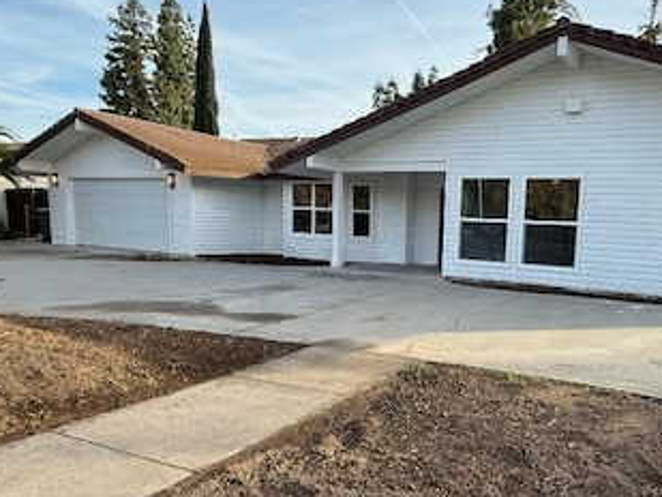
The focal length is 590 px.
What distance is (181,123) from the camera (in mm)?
40709

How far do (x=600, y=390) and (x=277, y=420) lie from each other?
2.71m

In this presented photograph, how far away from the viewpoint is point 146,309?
9186 mm

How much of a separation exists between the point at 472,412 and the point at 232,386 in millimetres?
2075

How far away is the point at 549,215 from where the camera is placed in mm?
11053

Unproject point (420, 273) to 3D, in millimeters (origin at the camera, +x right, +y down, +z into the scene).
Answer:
(2225, 609, 13907)

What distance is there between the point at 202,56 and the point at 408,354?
32739mm

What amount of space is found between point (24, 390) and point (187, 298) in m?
5.14

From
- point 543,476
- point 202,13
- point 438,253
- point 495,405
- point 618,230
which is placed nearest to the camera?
point 543,476

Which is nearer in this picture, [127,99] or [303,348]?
[303,348]

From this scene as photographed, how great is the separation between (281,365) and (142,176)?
1423 centimetres

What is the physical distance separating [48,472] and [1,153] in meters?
21.4

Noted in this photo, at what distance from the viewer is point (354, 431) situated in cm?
404

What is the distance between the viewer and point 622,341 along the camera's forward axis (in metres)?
6.54

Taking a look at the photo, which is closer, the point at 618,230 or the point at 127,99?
the point at 618,230

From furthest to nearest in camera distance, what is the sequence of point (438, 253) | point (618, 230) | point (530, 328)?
point (438, 253) > point (618, 230) > point (530, 328)

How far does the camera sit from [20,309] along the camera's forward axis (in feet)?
30.3

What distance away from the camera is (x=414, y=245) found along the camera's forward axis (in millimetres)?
15882

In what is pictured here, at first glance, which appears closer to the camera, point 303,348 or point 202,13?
point 303,348

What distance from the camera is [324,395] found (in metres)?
4.85

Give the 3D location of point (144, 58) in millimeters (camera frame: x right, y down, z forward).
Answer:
(-10187, -10893, 38994)

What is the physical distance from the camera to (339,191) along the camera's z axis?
577 inches

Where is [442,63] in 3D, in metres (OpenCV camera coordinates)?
(5.87, -9.33, 30.02)
